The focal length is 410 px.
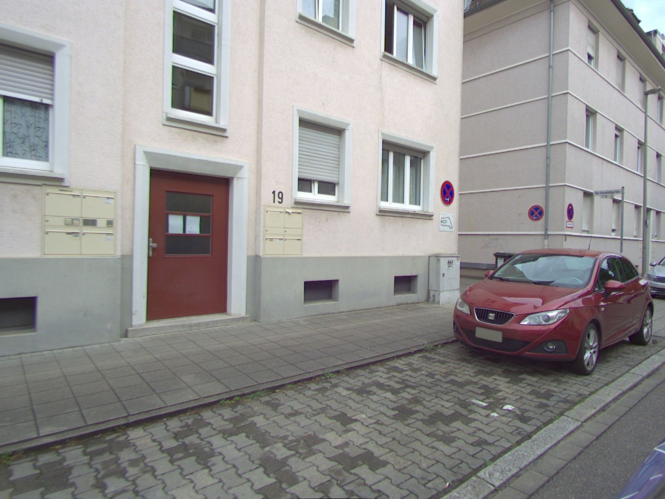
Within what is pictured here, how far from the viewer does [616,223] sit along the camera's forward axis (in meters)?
17.7

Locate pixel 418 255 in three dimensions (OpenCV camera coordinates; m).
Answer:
(1.95, 0.13, 9.30)

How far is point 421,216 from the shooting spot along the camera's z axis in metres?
9.38

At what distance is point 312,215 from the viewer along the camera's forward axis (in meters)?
7.42

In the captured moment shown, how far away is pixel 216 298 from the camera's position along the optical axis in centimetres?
662

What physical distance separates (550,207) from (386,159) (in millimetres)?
8047

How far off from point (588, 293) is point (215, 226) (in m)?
5.28

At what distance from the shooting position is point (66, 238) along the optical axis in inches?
198

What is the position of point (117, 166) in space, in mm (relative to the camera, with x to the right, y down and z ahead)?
(-2780, -1028, 5352)

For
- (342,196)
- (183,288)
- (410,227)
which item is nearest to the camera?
(183,288)

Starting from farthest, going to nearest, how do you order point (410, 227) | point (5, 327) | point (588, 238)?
point (588, 238), point (410, 227), point (5, 327)

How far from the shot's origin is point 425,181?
9700 millimetres

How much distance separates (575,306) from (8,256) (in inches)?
251

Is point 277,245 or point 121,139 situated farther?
point 277,245

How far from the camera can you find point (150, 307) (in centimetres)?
596

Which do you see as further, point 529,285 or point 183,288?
point 183,288

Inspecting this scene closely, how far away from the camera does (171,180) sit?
6.11 metres

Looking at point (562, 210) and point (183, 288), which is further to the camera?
point (562, 210)

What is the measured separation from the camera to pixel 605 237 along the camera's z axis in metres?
16.4

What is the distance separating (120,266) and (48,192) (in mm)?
1153

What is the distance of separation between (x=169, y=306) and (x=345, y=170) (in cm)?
392

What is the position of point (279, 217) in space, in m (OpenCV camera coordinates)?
(-0.89, -0.52, 6.96)

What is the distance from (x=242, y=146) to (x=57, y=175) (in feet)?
8.62
